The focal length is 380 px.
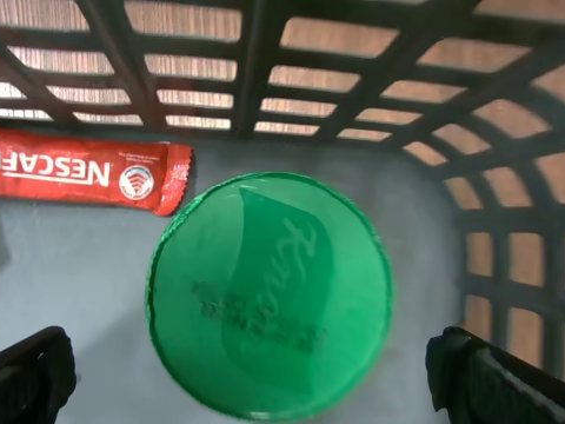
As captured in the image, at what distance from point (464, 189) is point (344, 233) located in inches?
3.76

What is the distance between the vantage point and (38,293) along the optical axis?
166 millimetres

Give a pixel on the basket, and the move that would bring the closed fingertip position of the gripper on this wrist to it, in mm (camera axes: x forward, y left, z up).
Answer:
(267,59), offset (9, -3, 75)

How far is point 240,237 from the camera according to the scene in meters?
0.098

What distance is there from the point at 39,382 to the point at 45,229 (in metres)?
0.108

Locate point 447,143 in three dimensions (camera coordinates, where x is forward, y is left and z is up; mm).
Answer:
(157, -66, 27)

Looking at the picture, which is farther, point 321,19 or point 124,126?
point 124,126

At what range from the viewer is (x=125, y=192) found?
0.529 ft

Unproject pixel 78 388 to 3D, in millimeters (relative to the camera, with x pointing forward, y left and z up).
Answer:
(168, 94, -81)

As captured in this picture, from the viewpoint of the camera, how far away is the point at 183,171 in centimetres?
17.1

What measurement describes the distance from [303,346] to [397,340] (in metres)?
0.109

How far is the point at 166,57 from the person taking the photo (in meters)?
0.102

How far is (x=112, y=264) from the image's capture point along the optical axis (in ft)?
0.563

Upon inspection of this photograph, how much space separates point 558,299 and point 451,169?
6.3 cm

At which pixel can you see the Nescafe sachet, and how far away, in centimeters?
[32,165], 14.6 centimeters

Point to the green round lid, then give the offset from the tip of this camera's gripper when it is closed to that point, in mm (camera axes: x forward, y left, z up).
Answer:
[270, 293], offset (4, -4, 13)

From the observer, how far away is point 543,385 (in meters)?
0.068

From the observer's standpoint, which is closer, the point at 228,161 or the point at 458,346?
the point at 458,346

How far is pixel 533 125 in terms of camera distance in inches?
4.87
